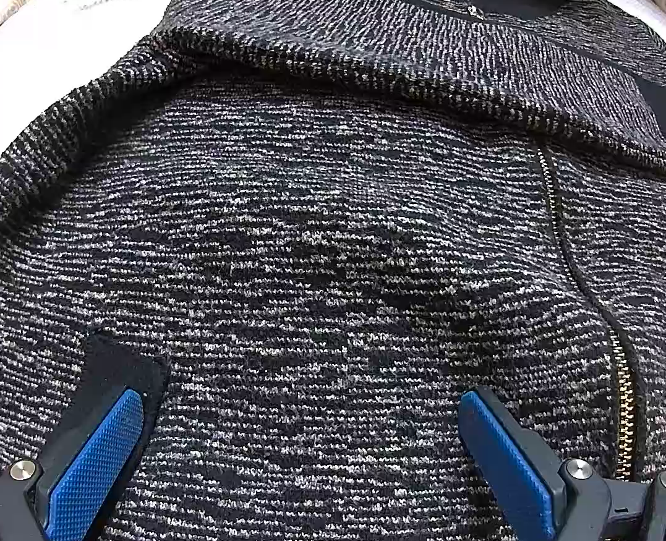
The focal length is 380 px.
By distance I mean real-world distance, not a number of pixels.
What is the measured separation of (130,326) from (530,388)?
125 mm

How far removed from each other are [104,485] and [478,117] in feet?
0.621

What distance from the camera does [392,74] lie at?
0.476 feet

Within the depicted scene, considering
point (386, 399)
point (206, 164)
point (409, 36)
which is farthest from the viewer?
point (409, 36)

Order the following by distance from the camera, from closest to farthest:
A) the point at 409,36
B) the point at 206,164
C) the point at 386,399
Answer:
the point at 386,399 → the point at 206,164 → the point at 409,36

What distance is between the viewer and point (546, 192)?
13.9 centimetres

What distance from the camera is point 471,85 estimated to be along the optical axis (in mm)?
146

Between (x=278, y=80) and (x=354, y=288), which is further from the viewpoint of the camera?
(x=278, y=80)

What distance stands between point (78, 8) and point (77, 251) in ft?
1.117

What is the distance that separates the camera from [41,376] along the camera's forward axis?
3.85 inches

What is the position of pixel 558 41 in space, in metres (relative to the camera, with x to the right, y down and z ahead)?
(0.176, -0.173, 0.213)

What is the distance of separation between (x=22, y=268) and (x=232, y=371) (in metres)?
0.096

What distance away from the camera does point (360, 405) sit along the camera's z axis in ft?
0.335

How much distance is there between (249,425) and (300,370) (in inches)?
0.85

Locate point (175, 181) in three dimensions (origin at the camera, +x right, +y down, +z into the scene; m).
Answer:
(-0.057, -0.033, 0.128)

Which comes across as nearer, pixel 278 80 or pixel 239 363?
pixel 239 363

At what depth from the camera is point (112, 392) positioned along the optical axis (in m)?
0.086

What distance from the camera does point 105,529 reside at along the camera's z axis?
7.8cm

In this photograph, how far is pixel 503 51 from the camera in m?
0.186

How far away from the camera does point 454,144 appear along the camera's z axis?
146 millimetres

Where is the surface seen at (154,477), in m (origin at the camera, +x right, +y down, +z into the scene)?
(-0.050, 0.060, 0.089)

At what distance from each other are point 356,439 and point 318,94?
0.135 m

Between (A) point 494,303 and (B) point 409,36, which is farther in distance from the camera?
(B) point 409,36
